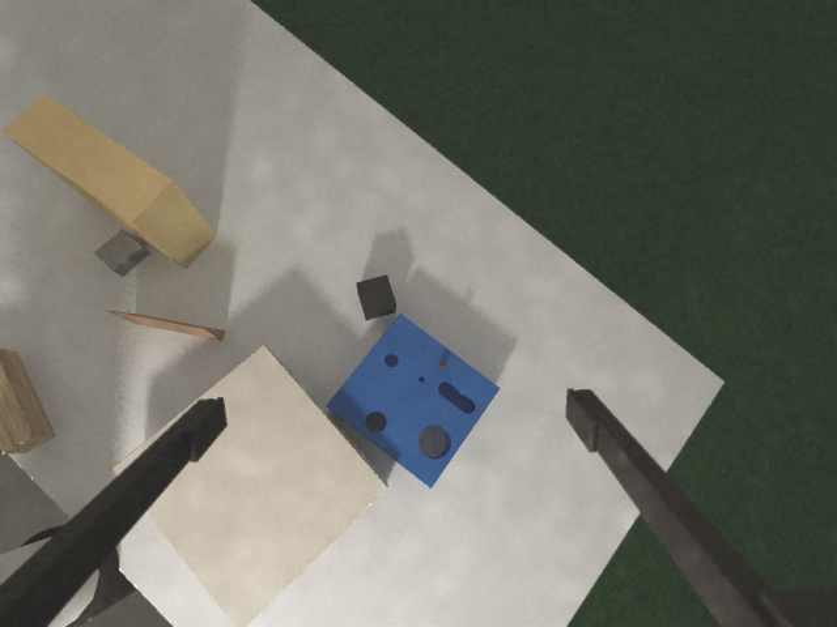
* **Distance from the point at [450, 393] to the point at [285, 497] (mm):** 184
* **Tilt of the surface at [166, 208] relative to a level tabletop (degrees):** 90
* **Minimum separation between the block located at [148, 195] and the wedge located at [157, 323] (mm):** 58
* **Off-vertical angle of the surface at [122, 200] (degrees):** 90
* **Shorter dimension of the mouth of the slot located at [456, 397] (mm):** 15
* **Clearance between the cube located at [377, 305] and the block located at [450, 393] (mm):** 10
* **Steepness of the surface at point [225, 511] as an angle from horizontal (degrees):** 0
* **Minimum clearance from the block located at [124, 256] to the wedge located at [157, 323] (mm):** 46
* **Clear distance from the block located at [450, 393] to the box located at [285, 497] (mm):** 5
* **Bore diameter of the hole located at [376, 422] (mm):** 21
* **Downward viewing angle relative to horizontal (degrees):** 74
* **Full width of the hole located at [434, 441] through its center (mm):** 32
